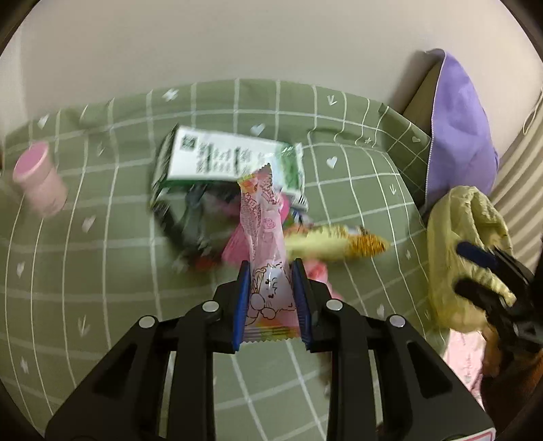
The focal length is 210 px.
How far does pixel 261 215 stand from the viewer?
13.7cm

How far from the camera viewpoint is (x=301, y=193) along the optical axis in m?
0.22

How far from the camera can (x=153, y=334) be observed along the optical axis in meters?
0.06

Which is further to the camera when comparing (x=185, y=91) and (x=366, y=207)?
(x=366, y=207)

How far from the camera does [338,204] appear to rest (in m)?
0.25

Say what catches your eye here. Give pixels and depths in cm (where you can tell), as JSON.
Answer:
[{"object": "purple pillow", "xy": [459, 128]}, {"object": "yellow-green bag", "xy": [444, 260], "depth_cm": 19.8}, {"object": "green checked bedspread", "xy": [101, 255], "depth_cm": 13.8}, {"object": "pink cup", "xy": [38, 179]}, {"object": "yellow-orange wrapper", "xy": [340, 243], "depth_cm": 18.3}, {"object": "pink snack wrapper", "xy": [263, 237], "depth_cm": 12.9}]

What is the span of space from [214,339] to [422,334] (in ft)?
0.95

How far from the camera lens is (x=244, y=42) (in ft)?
0.53

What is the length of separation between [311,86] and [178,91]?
0.15 metres

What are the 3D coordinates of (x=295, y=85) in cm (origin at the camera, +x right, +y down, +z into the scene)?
(2.9, -15.9, 20.9)

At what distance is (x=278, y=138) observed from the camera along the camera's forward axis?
0.24 meters

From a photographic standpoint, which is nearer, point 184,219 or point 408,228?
point 184,219

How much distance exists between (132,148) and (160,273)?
0.14 meters

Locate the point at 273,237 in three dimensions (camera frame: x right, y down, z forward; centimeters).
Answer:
(0.1, 1.0, 12.8)

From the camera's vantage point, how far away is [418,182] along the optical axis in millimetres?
316

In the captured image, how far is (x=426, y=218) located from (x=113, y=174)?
46.3 cm

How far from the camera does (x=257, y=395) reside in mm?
121

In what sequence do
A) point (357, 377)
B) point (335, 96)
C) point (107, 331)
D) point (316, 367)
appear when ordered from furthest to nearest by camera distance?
point (335, 96)
point (316, 367)
point (107, 331)
point (357, 377)
